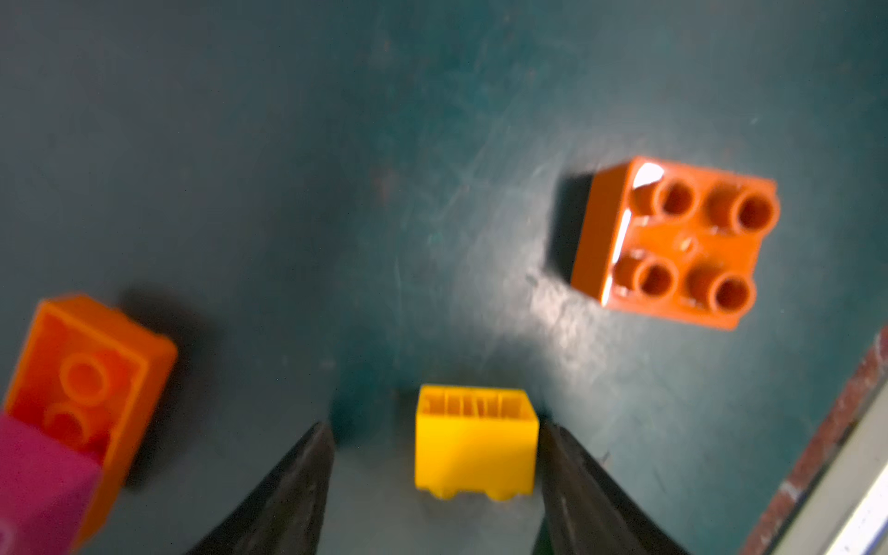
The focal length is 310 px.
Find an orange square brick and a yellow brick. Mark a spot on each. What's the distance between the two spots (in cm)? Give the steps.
Orange square brick: pixel (676, 222), depth ≈ 6.6 cm
Yellow brick: pixel (476, 424), depth ≈ 7.9 cm
Offset across the image ≈ 6.2 cm
Depth offset = 7.9 - 6.6 = 1.3 cm
Total distance = sqrt(offset across the image^2 + depth offset^2) = sqrt(6.2^2 + 1.3^2) = 6.3 cm
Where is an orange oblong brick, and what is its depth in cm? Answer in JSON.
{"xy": [94, 366], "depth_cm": 8.1}
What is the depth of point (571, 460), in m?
0.076
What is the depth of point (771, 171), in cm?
8.2
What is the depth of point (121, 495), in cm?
9.9
